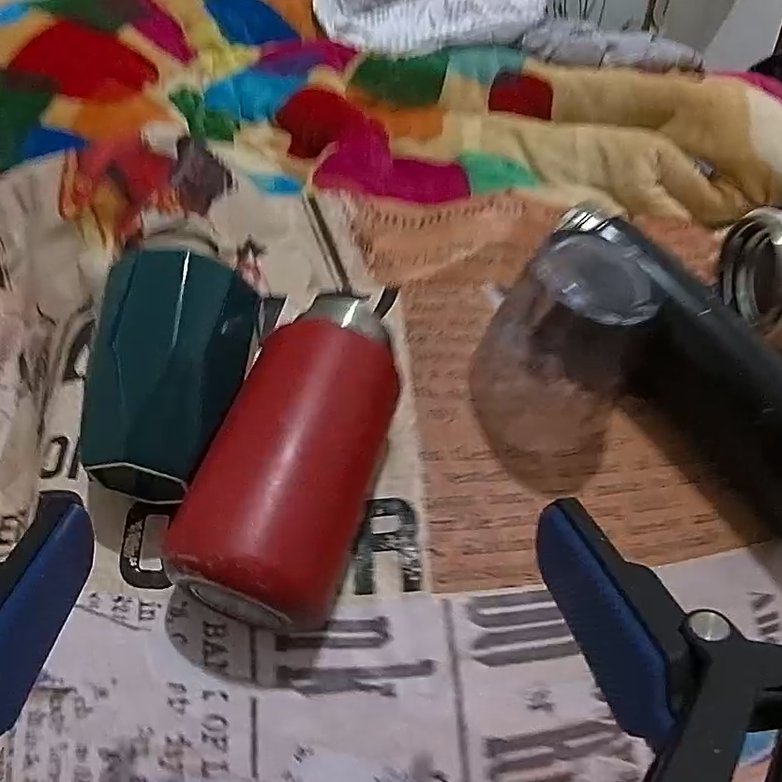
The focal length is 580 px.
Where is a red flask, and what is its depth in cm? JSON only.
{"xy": [286, 456], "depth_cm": 18.6}
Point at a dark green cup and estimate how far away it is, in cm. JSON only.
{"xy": [164, 371], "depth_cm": 20.2}
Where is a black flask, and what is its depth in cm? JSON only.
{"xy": [736, 390], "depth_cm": 21.1}
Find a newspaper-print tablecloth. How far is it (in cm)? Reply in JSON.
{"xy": [295, 728], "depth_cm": 17.3}
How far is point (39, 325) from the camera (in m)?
0.45
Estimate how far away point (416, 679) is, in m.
0.18
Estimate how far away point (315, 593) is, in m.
0.17
